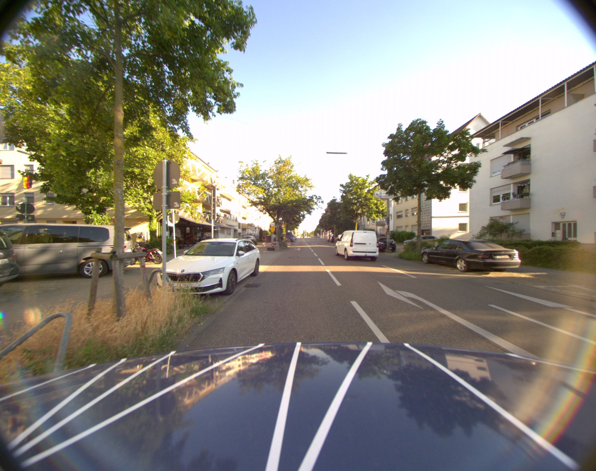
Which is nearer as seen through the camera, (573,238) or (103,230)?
(103,230)

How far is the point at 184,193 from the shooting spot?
1963cm

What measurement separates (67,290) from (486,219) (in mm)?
30000

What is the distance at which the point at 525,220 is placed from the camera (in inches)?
691

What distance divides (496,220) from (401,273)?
17.1m

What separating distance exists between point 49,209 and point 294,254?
24414 millimetres

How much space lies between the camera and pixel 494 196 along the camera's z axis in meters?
22.1

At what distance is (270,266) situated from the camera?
443 inches

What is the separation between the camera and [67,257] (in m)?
6.89

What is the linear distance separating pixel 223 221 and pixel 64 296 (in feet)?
103

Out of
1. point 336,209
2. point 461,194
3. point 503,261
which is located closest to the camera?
point 503,261

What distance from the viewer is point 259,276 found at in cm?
885

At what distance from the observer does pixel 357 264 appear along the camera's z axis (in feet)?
37.4

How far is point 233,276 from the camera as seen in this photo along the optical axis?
224 inches

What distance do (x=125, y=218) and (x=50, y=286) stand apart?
16.7m

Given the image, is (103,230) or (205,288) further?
(205,288)

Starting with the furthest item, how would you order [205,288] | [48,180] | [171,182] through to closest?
[48,180] > [205,288] > [171,182]

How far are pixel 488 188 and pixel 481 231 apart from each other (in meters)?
4.42

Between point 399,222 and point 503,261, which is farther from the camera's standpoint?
point 399,222

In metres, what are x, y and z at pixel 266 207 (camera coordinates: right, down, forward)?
(-3.89, -3.63, 24.78)

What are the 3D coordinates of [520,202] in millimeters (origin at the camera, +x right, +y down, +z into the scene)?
(18041, -2921, 17084)

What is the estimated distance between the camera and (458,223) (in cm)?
2866

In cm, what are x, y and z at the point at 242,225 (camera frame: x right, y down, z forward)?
(-1373, -292, 5029)
